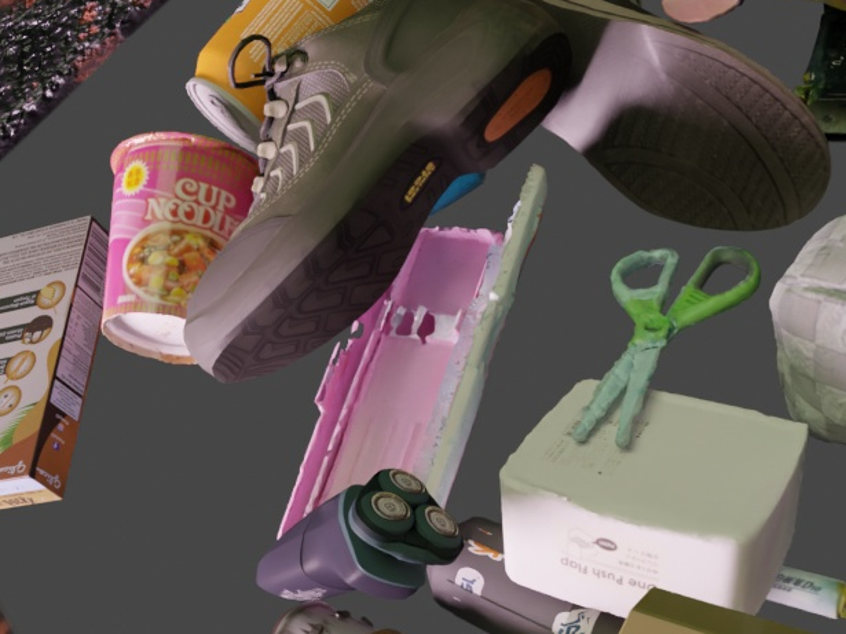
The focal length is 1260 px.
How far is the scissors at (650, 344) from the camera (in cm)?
56.7
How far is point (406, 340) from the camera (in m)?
0.587
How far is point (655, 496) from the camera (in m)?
0.490
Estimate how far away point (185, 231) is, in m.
0.685
